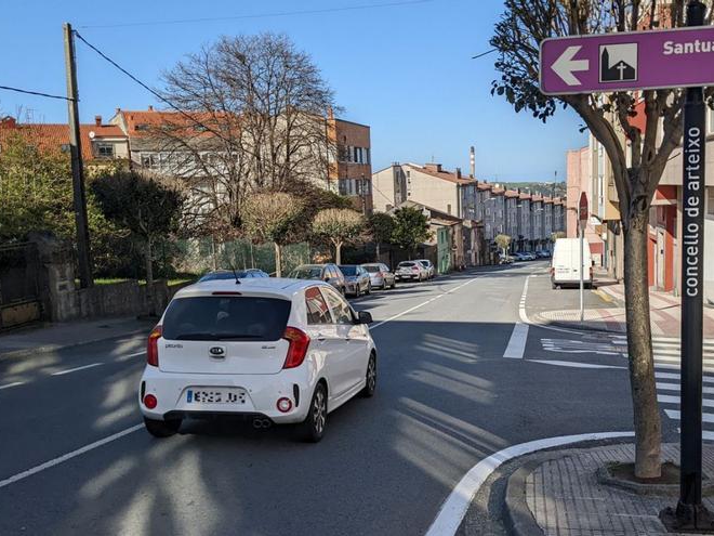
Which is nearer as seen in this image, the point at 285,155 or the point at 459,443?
the point at 459,443

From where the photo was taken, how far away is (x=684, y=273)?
4.62m

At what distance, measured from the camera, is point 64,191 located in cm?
2618

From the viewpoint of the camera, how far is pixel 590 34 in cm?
519

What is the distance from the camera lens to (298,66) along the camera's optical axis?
129 feet

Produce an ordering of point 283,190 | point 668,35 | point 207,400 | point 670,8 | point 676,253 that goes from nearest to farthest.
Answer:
1. point 668,35
2. point 670,8
3. point 207,400
4. point 676,253
5. point 283,190

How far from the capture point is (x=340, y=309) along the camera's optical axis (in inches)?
338

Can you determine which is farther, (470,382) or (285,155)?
(285,155)

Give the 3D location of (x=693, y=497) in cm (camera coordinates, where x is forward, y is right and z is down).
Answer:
(459, 220, 150)

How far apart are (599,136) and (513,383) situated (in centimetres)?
552

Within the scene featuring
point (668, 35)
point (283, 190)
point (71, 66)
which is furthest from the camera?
point (283, 190)

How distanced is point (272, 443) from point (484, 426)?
2.45 meters

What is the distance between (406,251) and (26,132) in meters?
36.6

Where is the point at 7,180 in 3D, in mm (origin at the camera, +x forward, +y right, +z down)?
(24776, -11900, -2983)

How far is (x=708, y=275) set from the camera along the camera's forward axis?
21.5m

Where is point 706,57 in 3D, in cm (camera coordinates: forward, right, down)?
(446, 222, -133)

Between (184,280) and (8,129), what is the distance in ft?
32.3

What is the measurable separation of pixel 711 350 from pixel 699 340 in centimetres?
1070

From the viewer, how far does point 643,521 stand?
4.77 metres

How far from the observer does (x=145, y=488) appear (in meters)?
5.89

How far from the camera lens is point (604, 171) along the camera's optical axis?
37.8 metres

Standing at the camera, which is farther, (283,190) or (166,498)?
(283,190)

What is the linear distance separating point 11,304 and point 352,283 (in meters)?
16.5
